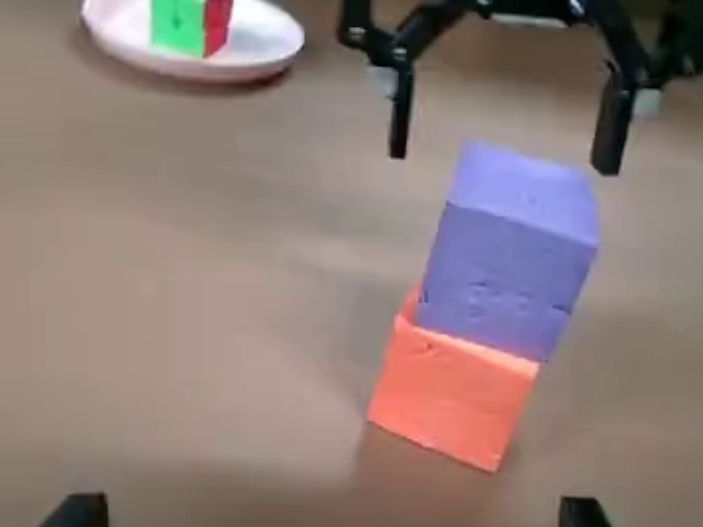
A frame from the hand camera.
Treated as a south-up map, would the orange block located at (x=450, y=394) lie to the south of the purple block located at (x=517, y=236)?
1. yes
2. no
-> 2
If this photo were printed on thin paper and viewed from the front, which side would the purple block located at (x=517, y=236) be on, right or left?
1. left
2. right
-> 2
